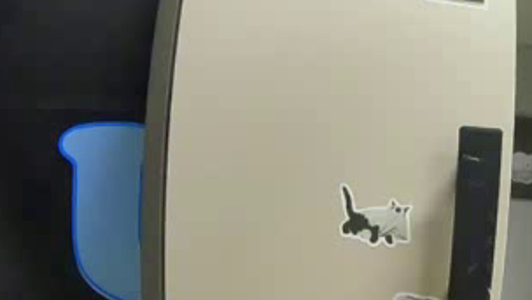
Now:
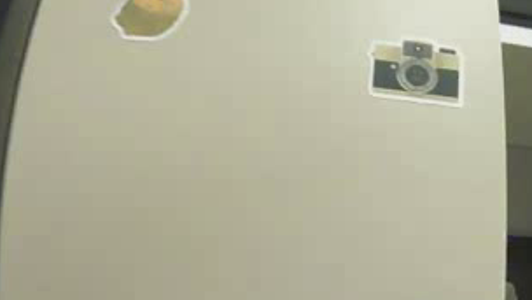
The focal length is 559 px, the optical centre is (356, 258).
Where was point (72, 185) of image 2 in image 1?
[226, 54]
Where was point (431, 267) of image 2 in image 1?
[463, 112]
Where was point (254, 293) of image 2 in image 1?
[348, 123]
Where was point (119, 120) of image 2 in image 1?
[258, 13]
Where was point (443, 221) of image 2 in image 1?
[472, 83]
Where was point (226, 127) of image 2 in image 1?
[331, 19]
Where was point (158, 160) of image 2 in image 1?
[286, 39]
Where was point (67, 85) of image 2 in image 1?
out of view
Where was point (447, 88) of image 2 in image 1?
out of view
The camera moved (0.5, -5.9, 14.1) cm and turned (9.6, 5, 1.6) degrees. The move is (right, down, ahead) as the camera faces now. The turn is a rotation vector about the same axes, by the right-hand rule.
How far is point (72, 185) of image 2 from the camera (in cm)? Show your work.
Same point in image 1: (226, 54)
Lens distortion: too large to triangulate
Estimated depth ≈ 23.5 cm
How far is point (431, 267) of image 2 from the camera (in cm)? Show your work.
Same point in image 1: (463, 112)
Lens distortion: too large to triangulate
Estimated depth ≈ 26.2 cm
